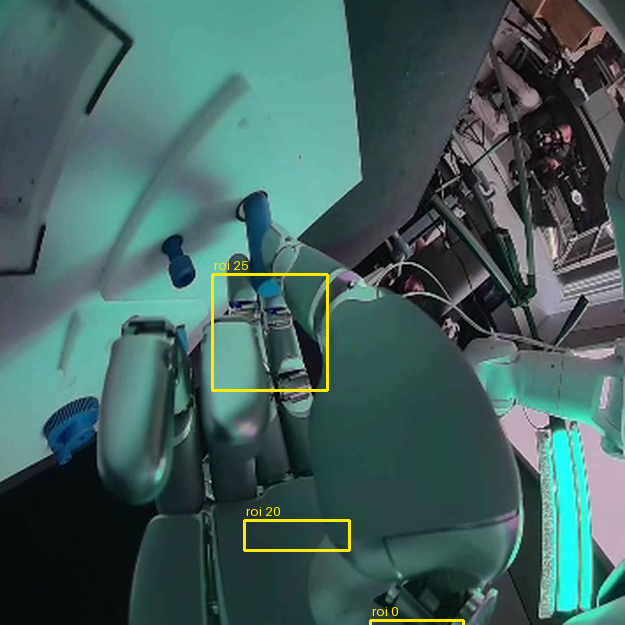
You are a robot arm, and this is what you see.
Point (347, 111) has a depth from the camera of 5.2 in.
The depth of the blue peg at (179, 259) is 4.4 in.
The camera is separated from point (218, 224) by 5.3 in.
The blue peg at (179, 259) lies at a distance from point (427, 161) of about 13.2 in.
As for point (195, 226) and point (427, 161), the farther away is point (427, 161).
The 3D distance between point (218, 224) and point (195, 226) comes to 0.6 in.
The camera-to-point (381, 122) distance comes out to 6.5 in.
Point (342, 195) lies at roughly 9.3 in from the camera.
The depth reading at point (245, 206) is 5.2 in.
